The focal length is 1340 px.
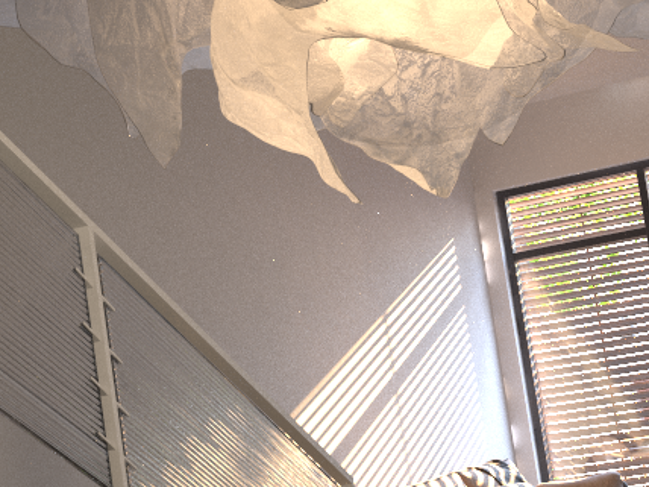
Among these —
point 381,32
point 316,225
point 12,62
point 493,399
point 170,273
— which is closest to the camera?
point 381,32

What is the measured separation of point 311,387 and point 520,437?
3.38 m

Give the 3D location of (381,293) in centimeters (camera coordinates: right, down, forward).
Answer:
(35, 31, 818)

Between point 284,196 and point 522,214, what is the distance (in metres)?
3.52

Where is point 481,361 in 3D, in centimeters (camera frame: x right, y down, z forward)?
(114, 86, 968)

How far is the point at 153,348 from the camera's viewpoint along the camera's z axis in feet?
13.0

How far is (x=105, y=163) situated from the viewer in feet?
18.8

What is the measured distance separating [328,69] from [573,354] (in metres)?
8.68

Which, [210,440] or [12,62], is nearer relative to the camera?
[210,440]

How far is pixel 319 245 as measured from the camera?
7.50 metres

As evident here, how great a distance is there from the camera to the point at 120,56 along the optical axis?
1.53m

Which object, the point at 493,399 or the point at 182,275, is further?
the point at 493,399

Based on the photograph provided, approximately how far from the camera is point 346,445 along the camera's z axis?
7300mm

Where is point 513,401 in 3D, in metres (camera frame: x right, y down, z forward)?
(1.42, 1.19, 10.02)

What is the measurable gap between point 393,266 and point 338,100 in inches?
268

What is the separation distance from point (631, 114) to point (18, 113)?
18.7 feet

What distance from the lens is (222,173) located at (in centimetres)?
663

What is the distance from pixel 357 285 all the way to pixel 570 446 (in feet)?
9.81

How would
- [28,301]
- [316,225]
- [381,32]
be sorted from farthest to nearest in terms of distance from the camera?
[316,225], [28,301], [381,32]

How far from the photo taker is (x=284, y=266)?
7.05 m

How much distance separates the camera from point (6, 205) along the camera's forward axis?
3495 mm

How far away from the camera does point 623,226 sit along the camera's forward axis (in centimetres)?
994

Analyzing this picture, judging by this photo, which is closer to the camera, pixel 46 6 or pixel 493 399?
pixel 46 6
